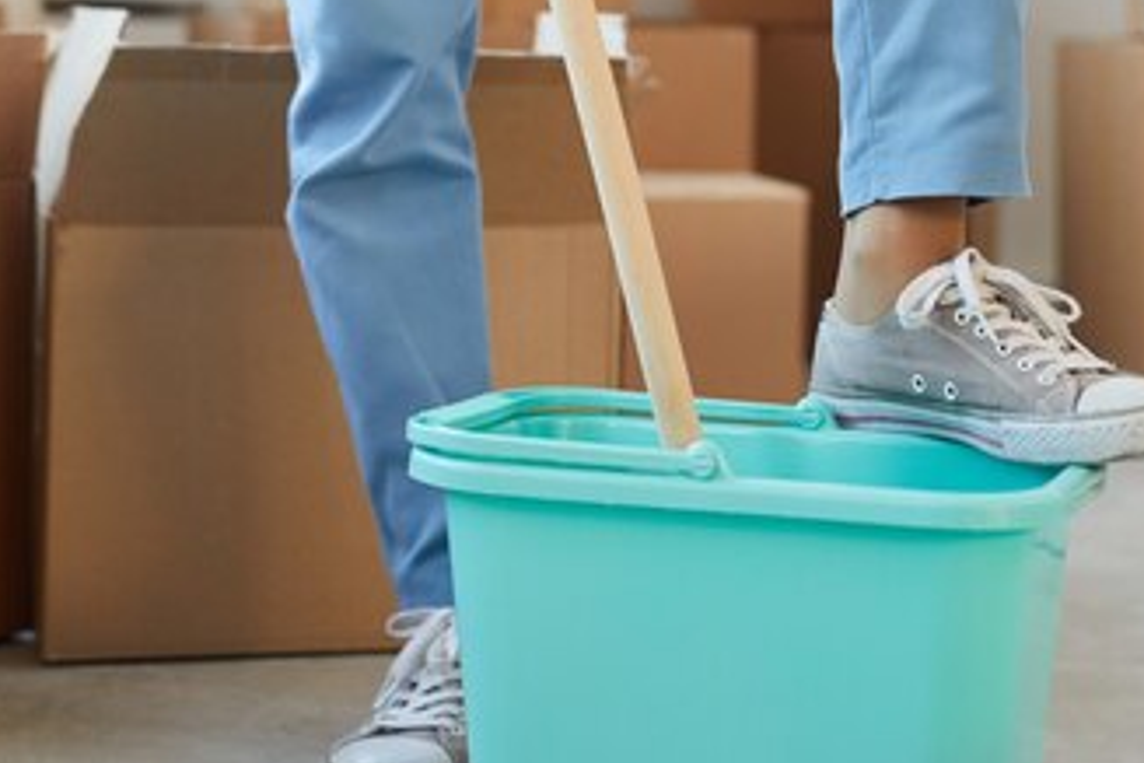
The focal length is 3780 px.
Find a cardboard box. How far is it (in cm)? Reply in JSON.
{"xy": [243, 355], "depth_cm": 283.7}
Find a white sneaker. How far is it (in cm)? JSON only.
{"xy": [998, 372], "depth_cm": 213.0}
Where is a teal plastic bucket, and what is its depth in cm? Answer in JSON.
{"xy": [753, 677], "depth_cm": 207.2}
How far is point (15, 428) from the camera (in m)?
2.947
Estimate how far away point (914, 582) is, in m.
2.036
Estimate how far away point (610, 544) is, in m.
2.090
